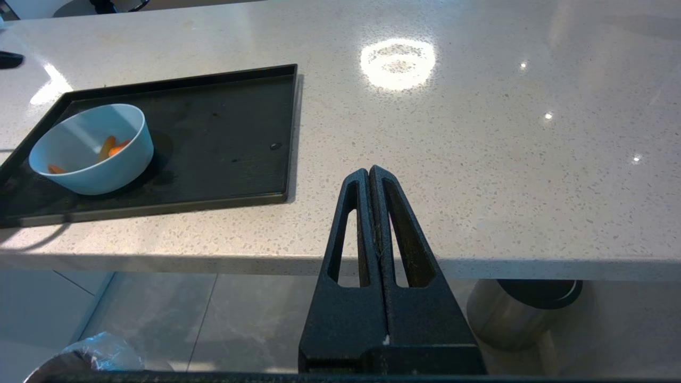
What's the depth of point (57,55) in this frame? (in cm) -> 60.4 cm
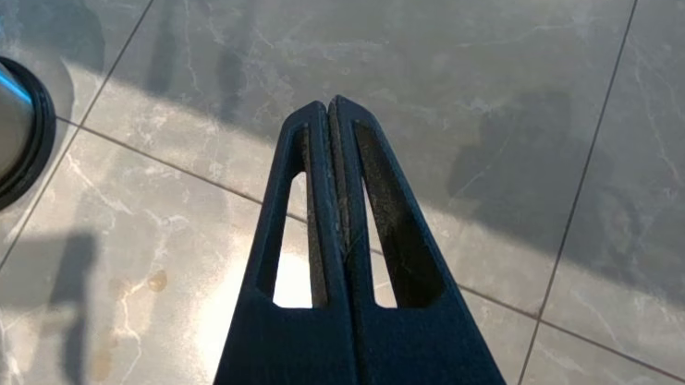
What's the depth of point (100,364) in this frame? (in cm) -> 62.8 cm
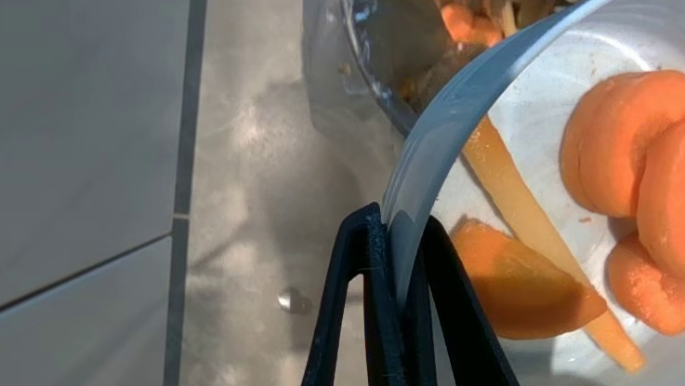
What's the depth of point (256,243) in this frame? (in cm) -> 55.1 cm
